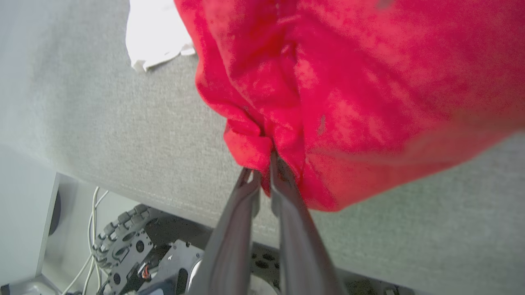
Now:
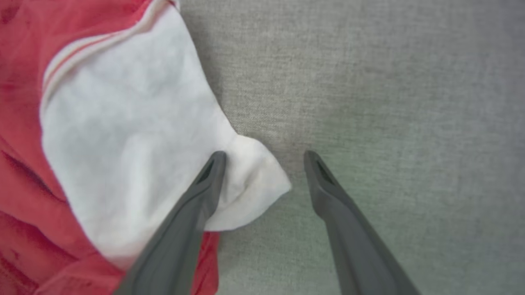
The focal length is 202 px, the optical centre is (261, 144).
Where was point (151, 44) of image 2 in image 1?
out of view
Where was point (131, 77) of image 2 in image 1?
out of view
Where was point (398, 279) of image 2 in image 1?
on the gripper
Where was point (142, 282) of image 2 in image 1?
on the gripper
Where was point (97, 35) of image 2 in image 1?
out of view
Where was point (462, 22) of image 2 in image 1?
out of view
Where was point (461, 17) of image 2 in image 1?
out of view
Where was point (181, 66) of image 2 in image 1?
out of view
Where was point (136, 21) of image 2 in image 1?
out of view
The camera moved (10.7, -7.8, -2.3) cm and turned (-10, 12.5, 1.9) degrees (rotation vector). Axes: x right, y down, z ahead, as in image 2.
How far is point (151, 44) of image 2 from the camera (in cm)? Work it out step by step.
Match in image 1: out of view, so can't triangulate
Depth ≈ 10.7 cm
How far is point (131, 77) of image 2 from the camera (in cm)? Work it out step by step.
Match in image 1: out of view, so can't triangulate
Depth ≈ 10.9 cm
